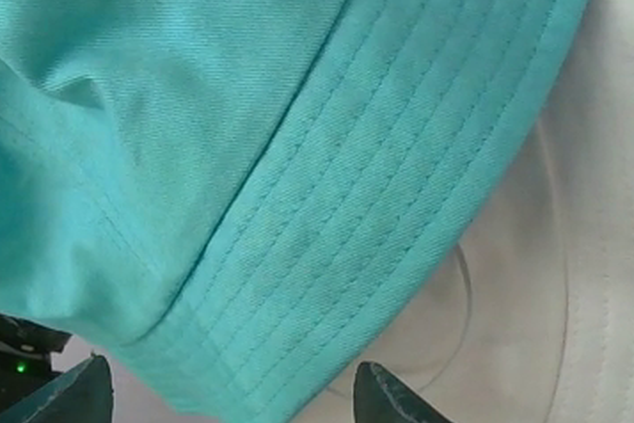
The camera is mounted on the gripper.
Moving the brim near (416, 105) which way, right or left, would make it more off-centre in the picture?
Right.
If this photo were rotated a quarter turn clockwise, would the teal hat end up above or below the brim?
Above.
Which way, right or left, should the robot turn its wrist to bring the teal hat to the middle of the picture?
Left.
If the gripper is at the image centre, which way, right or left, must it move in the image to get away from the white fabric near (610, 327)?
Left.
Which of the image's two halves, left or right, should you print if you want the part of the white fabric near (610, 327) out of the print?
Left.
